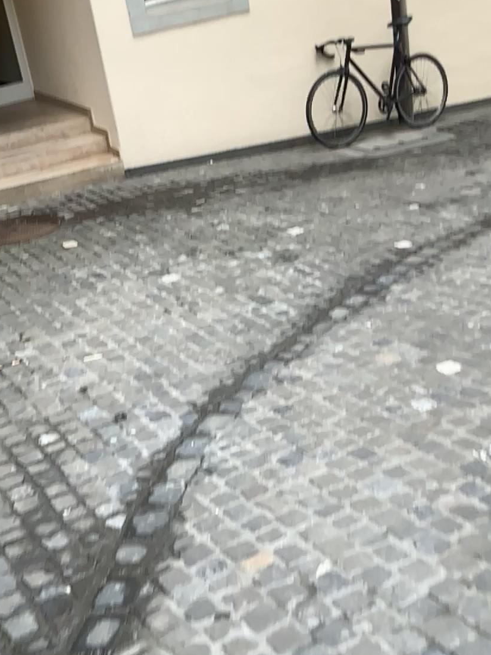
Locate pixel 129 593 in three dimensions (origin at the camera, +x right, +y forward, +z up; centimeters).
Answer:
(-32, 264, -74)

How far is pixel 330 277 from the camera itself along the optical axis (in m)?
4.79

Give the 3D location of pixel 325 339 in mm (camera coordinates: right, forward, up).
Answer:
(349, 4140, -54)

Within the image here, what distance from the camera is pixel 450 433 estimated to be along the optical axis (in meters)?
3.33

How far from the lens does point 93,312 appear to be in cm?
475

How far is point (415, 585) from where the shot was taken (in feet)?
8.06

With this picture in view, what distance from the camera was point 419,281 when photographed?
4566 mm

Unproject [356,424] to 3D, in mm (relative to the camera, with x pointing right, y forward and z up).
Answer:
(410, 3492, -357)

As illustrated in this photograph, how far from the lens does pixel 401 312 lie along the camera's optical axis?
4.27 meters

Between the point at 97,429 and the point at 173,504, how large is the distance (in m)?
0.76

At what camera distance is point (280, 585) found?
101 inches

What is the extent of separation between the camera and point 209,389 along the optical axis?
3.89 metres

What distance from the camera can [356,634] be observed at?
91.0 inches
